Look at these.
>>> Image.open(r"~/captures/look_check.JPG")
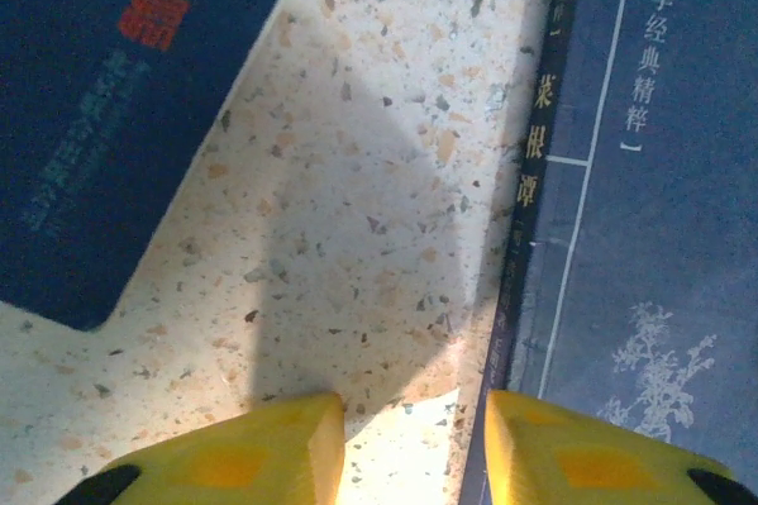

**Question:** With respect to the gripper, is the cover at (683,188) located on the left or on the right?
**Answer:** right

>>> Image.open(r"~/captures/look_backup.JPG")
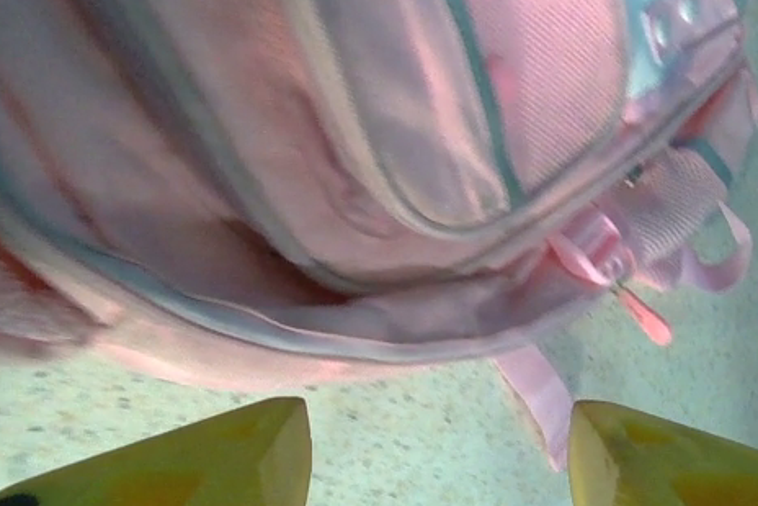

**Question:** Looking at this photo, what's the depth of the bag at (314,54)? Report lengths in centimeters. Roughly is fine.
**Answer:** 15cm

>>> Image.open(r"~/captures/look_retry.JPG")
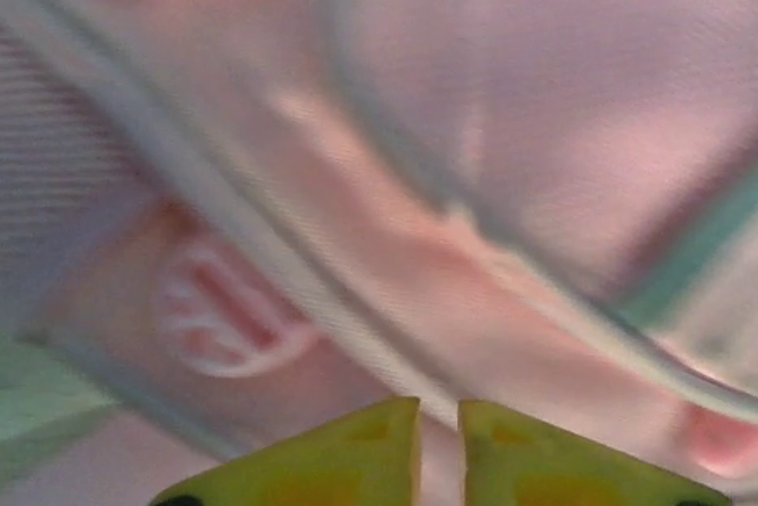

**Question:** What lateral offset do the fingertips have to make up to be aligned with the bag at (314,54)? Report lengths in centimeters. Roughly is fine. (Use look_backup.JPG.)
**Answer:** left by 3cm

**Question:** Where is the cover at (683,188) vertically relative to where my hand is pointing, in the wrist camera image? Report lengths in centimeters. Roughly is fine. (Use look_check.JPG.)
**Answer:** up by 4cm

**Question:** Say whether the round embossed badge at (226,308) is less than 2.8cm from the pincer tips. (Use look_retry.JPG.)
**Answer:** no

